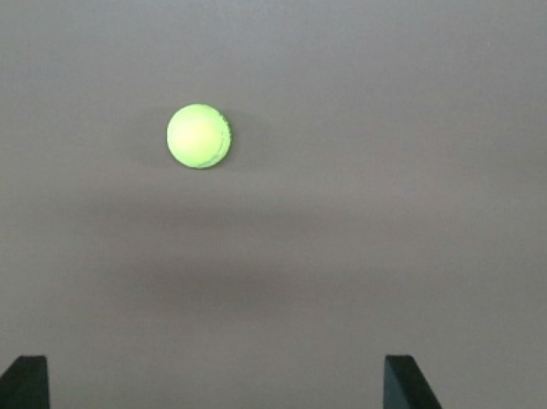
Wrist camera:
How wide should I open the fingers to get around the yellow-green tennis ball seen at x=198, y=129, in cm? -> 6.4 centimeters
From the camera, how far is the yellow-green tennis ball seen at x=198, y=129, in cm? -> 56.4 centimeters
